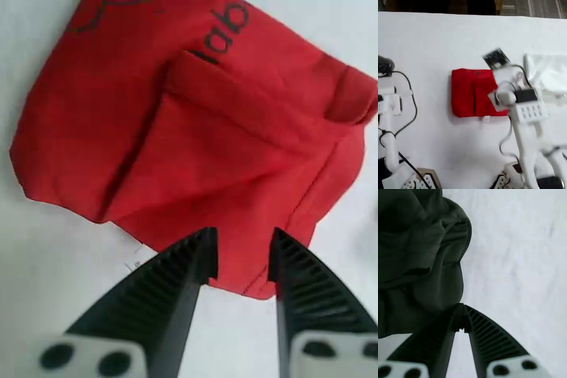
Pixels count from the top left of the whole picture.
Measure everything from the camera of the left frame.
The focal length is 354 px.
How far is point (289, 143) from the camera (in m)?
0.181
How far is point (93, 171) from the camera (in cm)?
18.1
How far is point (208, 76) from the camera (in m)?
0.175
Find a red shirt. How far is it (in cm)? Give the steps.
Position in the image: (189, 143)
Edges: (49, 57), (340, 197)
Size in pixels = sqrt((340 - 49)^2 + (197 - 57)^2) = 323 px
Real size ≈ 17.3 cm
Distance = focal length * real size / size in pixels = 354 * 17.3 / 323 = 19.0 cm
